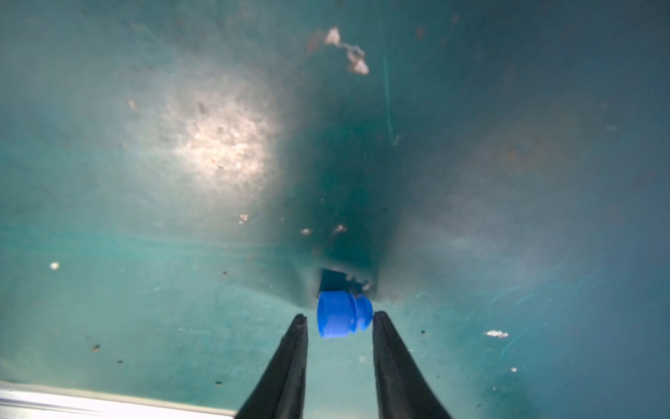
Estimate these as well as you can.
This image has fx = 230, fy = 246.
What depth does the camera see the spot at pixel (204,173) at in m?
0.070 m
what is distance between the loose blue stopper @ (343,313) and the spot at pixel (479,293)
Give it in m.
0.061 m
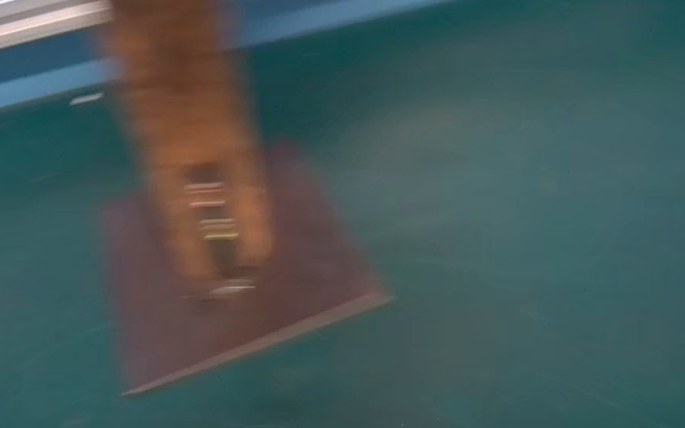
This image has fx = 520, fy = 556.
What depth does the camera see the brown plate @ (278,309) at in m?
0.263 m
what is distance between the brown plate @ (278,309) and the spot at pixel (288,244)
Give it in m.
0.041 m
